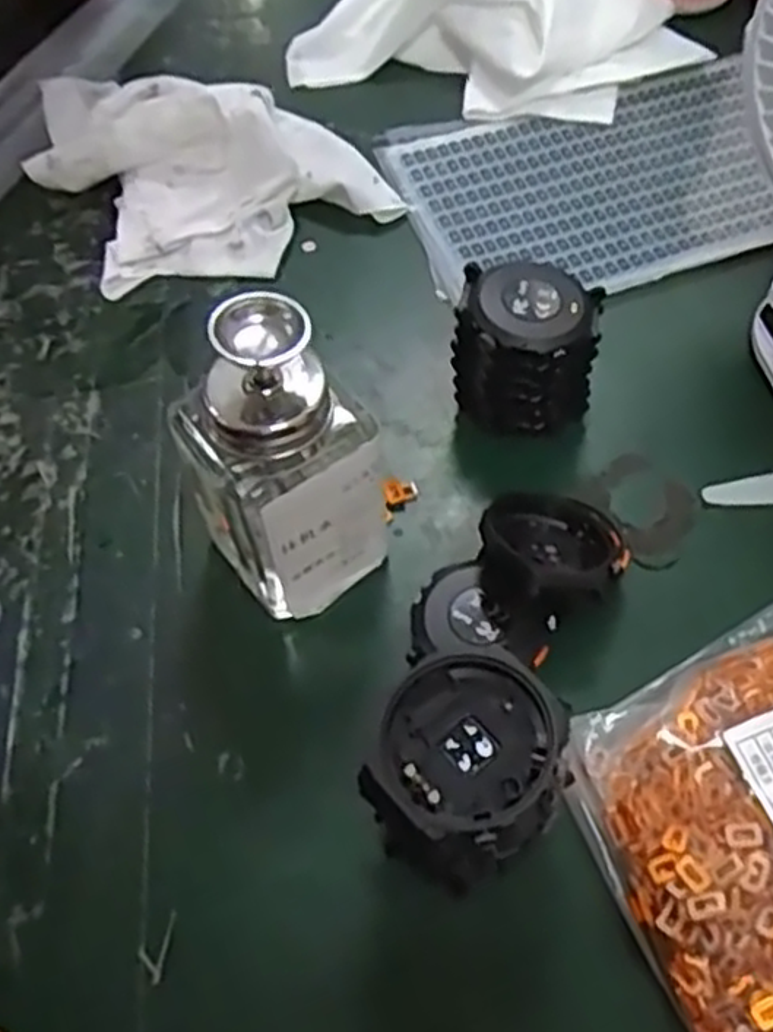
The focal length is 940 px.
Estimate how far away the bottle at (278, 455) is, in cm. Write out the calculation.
Opposite edges: (208, 316), (368, 575)
Real span ≈ 9.8 cm
Span in the image = √((368 − 208)² + (575 − 316)²) = 304 px
Distance = focal length × real span ÷ span in the image = 940 × 9.8 ÷ 304 = 30.3 cm
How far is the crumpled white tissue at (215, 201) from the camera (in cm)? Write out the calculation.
Opposite edges: (34, 181), (380, 174)
Real span ≈ 16.7 cm
Span in the image = √((380 − 34)² + (181 − 174)²) = 346 px
Distance = focal length × real span ÷ span in the image = 940 × 16.7 ÷ 346 = 45.4 cm
